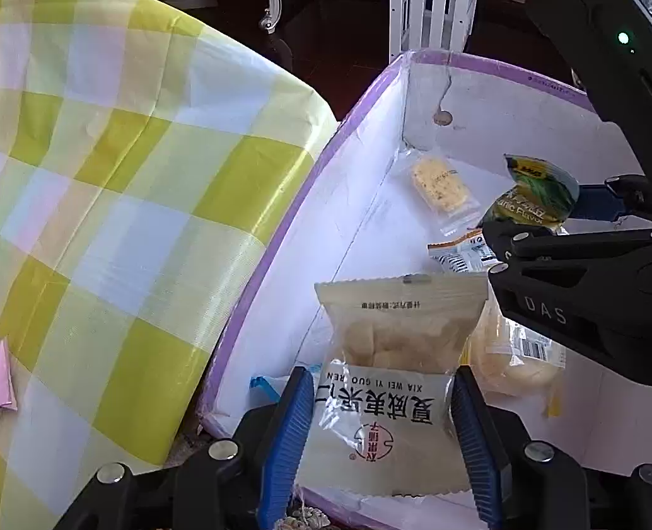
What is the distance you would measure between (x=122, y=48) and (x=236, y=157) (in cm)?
12.4

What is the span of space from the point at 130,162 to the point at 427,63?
0.746 feet

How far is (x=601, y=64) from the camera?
56 millimetres

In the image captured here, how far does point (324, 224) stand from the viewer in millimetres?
258

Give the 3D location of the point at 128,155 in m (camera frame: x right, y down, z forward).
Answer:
(-0.123, -0.067, 0.212)

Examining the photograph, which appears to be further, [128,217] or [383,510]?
[383,510]

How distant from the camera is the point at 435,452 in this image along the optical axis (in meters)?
0.11

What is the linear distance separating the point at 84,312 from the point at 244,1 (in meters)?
1.60

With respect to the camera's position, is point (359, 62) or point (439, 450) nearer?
point (439, 450)

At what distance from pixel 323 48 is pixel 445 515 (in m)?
1.40

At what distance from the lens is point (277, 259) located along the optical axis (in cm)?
20.9

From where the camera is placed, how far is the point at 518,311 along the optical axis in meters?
0.11

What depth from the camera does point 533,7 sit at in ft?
0.21

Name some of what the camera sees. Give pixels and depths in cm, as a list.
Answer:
- yellow-checked tablecloth [65,166]: 21.9 cm
- macadamia snack packet [391,373]: 11.8 cm

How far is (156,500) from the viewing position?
6.6 centimetres

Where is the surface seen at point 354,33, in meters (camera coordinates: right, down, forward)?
(0.076, -0.867, 1.272)

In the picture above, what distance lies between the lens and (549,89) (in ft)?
0.80

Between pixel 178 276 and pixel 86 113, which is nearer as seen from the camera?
pixel 178 276
